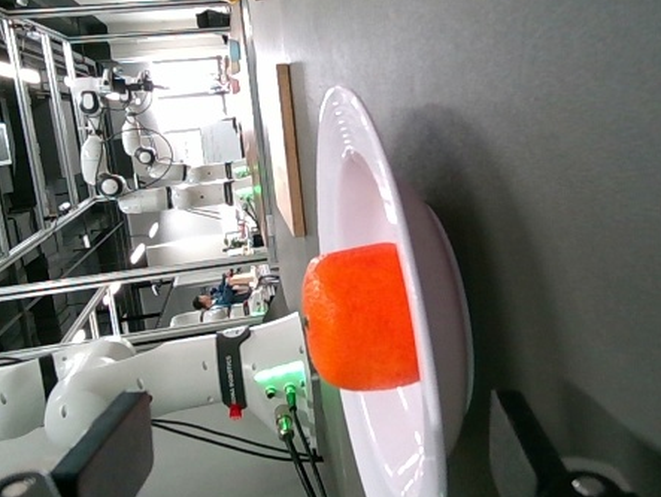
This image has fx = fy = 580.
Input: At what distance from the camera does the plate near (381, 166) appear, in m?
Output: ~0.190 m
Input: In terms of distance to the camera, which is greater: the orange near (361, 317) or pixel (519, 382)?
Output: the orange near (361, 317)
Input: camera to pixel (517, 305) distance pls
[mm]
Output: ~186 mm
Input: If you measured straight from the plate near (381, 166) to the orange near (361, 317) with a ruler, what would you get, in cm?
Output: ~7.2 cm
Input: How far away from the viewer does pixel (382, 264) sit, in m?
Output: ~0.243 m
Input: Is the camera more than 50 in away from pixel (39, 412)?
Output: no
